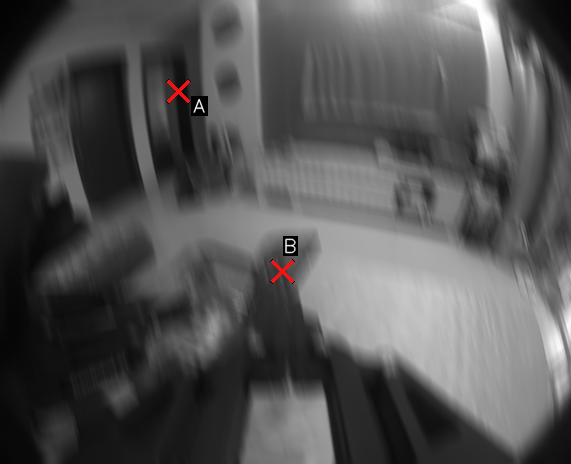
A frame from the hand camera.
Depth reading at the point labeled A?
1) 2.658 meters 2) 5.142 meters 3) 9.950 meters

1

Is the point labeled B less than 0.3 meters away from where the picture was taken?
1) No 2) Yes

2

